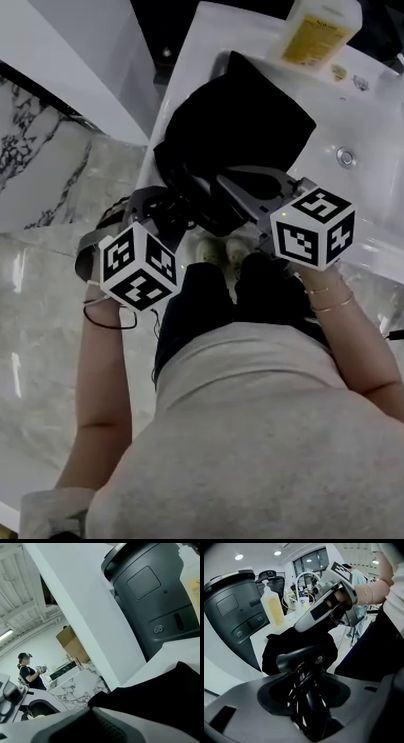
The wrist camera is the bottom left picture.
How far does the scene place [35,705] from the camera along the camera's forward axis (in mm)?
125

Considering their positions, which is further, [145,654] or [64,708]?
[145,654]

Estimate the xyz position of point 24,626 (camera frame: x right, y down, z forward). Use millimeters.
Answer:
(-2723, -700, 2884)

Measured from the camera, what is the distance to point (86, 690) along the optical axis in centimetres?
68.6

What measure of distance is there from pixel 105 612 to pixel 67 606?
0.722 ft

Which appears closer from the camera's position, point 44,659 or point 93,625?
point 93,625

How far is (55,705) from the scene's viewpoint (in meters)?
0.144

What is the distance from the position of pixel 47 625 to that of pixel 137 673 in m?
3.920

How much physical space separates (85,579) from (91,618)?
0.245 metres

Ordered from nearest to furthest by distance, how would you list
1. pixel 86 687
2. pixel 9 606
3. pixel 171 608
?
pixel 171 608 → pixel 86 687 → pixel 9 606

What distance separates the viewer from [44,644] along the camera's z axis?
130.48 inches

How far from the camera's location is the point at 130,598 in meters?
0.545

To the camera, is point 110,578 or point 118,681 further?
point 110,578

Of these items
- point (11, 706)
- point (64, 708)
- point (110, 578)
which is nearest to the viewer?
point (11, 706)

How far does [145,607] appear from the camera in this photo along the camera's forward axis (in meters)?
0.494

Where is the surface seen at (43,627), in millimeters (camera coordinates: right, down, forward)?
(-2192, -651, 3351)

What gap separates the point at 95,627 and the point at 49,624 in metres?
3.575

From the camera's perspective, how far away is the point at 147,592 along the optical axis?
1.477ft

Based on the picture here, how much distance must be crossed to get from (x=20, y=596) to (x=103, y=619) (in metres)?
2.650

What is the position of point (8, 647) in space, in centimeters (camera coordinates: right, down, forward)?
(-349.9, 1.5, 273.9)

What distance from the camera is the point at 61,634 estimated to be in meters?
1.481

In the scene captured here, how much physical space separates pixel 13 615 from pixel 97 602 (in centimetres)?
283.0

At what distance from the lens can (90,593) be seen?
494 millimetres
